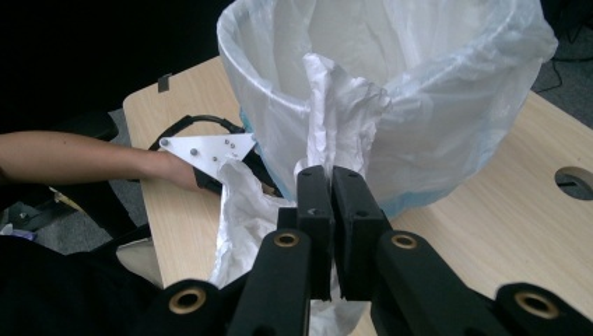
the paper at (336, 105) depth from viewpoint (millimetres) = 130
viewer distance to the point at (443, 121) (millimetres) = 189
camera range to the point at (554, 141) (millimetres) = 410
